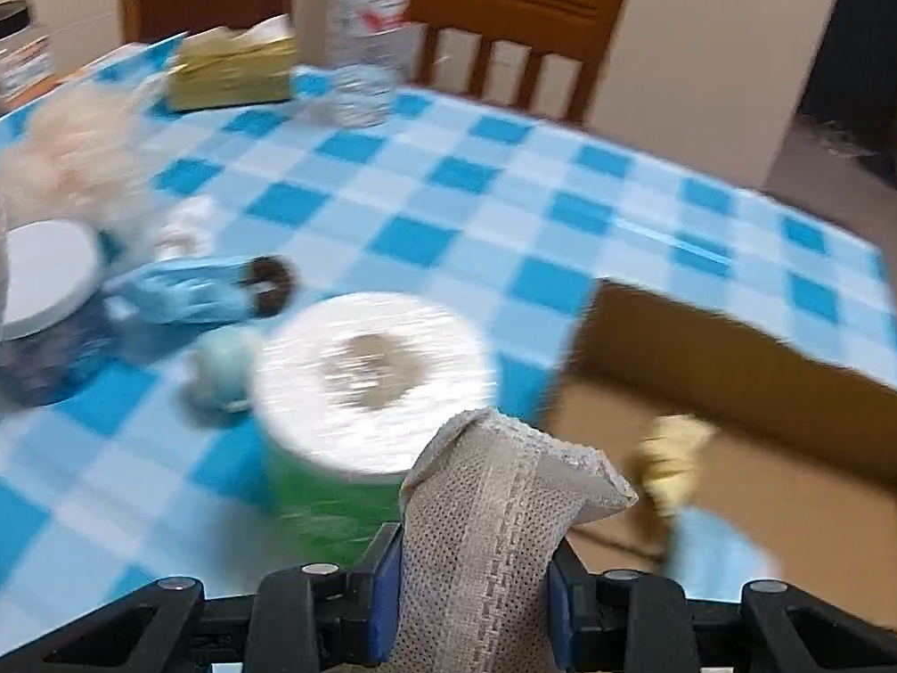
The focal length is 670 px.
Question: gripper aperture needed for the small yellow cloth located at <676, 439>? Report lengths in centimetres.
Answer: 3.3 cm

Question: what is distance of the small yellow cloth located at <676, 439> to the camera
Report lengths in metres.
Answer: 0.357 m

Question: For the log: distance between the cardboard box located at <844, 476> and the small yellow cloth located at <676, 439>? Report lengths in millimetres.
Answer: 138 mm

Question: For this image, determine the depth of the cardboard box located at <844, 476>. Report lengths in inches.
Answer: 15.2 in

